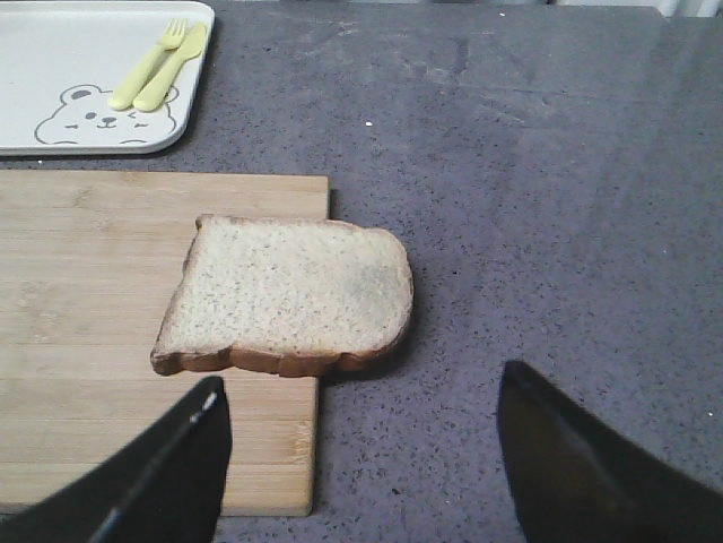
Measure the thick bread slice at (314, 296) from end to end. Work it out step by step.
True size: about 13.5 cm
Opposite edges: (174, 294), (411, 298)
Size in the image = sqrt((411 - 174)^2 + (298 - 294)^2) = 237 px
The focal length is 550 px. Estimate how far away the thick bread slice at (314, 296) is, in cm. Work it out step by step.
Distance from the camera = focal length * true size / size in the image = 550 * 13.5 / 237 = 31.3 cm
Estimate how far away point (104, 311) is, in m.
0.329
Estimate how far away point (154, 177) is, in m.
0.409
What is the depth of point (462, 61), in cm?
57.1
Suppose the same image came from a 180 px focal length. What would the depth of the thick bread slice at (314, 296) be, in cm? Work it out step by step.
Distance from the camera = focal length * true size / size in the image = 180 * 13.5 / 237 = 10.3 cm
